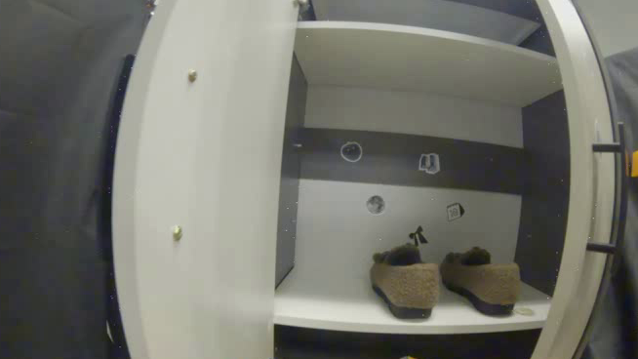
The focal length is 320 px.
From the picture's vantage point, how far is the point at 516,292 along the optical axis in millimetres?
356

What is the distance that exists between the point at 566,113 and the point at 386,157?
1.295 ft

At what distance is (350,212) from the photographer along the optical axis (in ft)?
2.10

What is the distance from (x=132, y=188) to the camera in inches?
4.98

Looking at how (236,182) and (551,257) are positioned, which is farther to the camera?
(551,257)

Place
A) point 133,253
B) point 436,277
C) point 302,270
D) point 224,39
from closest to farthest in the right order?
1. point 133,253
2. point 224,39
3. point 436,277
4. point 302,270

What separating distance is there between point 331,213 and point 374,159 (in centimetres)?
15.6

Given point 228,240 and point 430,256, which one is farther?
point 430,256

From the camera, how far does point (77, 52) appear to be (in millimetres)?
762

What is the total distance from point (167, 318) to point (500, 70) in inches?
23.52

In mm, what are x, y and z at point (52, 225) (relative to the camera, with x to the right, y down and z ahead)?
(-792, 126, 663)

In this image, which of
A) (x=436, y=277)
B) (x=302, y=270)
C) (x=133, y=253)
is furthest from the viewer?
(x=302, y=270)

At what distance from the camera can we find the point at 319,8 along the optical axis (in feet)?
1.85

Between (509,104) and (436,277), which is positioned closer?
(436,277)

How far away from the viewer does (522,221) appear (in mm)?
582

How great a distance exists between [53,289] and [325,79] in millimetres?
981

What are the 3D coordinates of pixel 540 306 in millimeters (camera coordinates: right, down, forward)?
(380, 230, 385)

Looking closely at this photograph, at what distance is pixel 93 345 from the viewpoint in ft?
2.17

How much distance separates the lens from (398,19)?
0.57 m

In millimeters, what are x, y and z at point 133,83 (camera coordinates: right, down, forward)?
(-92, -58, 131)

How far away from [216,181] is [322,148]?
17.80 inches

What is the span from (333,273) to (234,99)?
47.4 cm

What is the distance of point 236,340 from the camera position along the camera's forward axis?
0.25m
